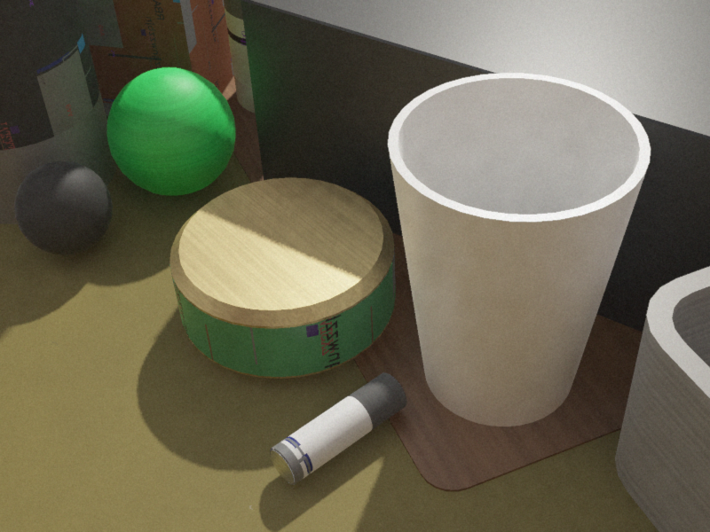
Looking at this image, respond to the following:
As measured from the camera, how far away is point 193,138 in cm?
41.6

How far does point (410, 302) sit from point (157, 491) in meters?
0.124

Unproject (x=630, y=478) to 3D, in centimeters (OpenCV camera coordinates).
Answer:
(8.9, 6.8, 31.6)

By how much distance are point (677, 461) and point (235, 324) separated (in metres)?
0.152

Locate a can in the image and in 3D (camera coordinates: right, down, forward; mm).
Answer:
(284, 277), at (-25, 4, 353)

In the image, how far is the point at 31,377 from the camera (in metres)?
0.371

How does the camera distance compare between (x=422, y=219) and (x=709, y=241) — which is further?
(x=709, y=241)

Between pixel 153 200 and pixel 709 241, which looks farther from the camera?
pixel 153 200

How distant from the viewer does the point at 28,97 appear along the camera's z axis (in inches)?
15.90

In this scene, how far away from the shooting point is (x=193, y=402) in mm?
358

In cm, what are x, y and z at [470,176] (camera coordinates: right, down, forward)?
(4.0, -3.1, 34.1)

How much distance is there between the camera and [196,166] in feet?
1.385

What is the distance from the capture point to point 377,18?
1.234 ft

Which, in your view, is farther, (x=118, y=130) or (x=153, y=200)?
(x=153, y=200)

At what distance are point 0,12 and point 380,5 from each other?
0.147 m

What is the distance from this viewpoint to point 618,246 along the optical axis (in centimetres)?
29.8

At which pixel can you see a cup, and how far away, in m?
[507, 269], 0.281 m

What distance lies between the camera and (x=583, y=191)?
12.98 inches

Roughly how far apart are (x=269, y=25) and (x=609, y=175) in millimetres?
155
